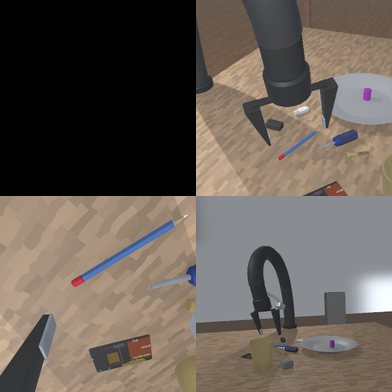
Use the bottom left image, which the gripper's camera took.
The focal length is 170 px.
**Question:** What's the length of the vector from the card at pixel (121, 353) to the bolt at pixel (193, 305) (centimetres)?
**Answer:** 11.9 centimetres.

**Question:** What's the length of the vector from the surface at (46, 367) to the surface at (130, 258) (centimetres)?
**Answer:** 19.1 centimetres.

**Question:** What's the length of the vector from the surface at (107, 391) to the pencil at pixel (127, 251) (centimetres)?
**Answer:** 24.5 centimetres.

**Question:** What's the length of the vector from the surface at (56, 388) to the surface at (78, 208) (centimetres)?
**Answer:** 26.1 centimetres.

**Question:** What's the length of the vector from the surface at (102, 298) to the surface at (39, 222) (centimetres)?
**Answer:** 9.8 centimetres.

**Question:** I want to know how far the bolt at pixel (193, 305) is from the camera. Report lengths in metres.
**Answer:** 0.197 metres.

